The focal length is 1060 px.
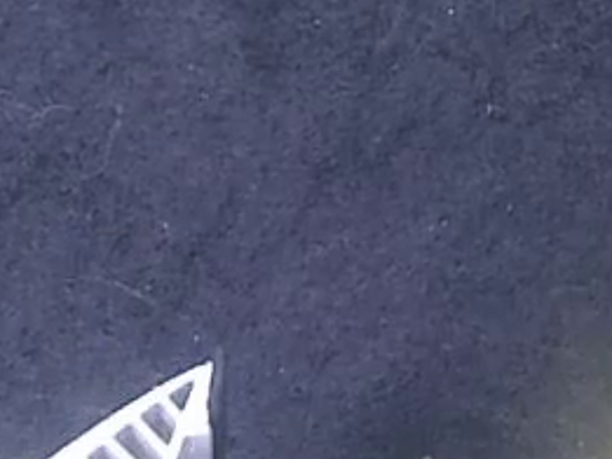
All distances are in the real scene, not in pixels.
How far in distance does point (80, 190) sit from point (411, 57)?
0.06 metres

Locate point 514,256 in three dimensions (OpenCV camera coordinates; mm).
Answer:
(33, 4, 170)

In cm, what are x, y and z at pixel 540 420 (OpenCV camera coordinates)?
(3.6, 3.0, 16.4)

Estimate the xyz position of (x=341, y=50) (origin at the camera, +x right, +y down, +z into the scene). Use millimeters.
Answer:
(6, -30, 179)

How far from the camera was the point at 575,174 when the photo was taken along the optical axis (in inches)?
6.81

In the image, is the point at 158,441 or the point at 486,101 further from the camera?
the point at 486,101

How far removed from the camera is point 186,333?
168 millimetres

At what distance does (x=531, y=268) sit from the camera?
169 millimetres

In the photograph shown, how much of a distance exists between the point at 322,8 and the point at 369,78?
15 millimetres

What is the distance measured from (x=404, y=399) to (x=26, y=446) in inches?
2.30

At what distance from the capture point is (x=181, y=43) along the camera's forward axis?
0.18m

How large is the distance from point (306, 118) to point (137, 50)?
0.101ft

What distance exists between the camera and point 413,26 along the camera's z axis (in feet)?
0.59

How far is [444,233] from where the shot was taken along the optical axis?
0.560 ft

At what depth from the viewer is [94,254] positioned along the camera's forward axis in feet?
0.56

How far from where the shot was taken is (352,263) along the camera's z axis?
0.17m

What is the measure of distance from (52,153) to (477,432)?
0.08 m

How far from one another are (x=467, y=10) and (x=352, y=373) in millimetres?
65

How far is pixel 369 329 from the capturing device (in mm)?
167
